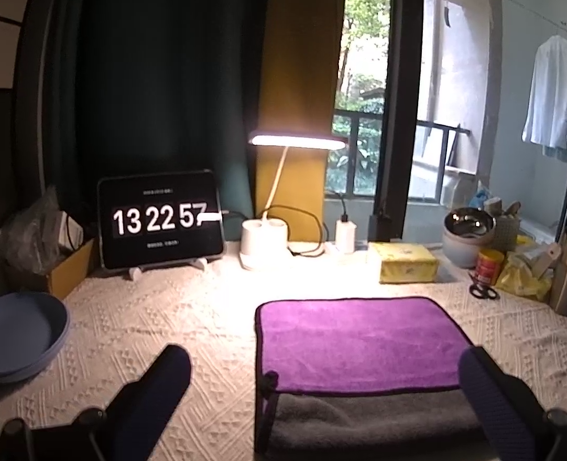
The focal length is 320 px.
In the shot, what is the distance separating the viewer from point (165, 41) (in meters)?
0.53

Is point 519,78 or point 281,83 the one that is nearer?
point 281,83

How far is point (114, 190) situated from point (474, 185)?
2.44m

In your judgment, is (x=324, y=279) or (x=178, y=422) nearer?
(x=178, y=422)

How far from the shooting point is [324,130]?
1.952 feet

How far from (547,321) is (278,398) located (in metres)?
0.49

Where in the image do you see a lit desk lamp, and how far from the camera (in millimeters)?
[293, 142], 489 millimeters

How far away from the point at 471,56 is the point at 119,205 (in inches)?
105.33

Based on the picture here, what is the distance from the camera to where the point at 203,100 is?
0.59 meters

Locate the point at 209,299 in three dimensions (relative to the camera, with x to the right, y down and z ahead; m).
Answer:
(-0.120, 0.109, 0.502)

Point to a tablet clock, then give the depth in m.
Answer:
[160, 221], 0.597 m

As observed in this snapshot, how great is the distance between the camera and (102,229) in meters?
0.54

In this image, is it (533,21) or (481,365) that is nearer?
(481,365)

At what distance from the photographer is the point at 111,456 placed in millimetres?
57

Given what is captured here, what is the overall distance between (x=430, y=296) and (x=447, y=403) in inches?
10.62

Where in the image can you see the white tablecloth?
(157,329)

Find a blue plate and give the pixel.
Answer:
[13,336]

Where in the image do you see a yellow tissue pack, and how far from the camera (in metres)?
(406, 263), 0.557 metres

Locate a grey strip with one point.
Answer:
(372, 418)

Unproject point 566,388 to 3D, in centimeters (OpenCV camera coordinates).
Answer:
(36.7, 20.2, 25.9)

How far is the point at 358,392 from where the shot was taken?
30.9cm

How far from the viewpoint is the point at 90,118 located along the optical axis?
563 millimetres

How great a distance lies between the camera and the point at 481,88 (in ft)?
6.45
